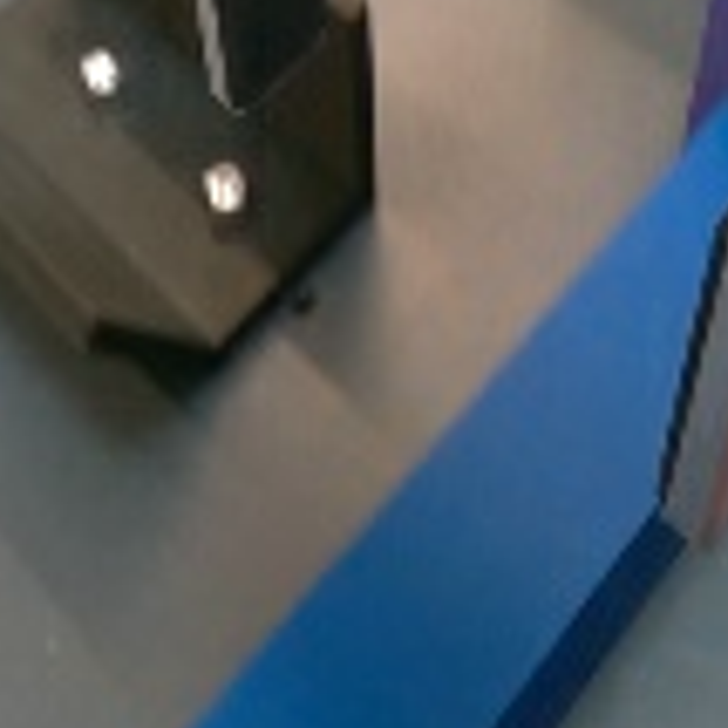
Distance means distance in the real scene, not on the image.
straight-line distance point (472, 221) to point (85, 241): 4 inches
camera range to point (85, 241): 10 inches
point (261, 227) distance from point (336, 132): 1 inch
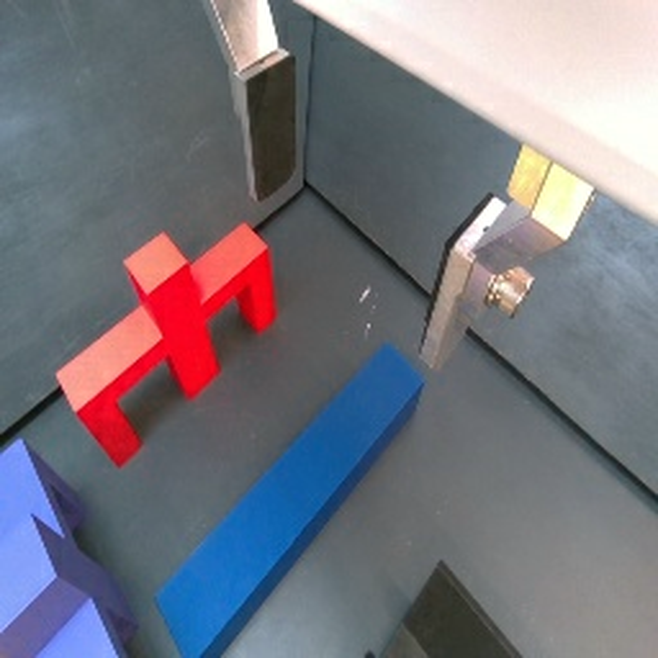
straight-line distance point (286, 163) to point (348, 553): 8 inches
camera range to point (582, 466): 12 inches
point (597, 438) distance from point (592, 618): 4 inches
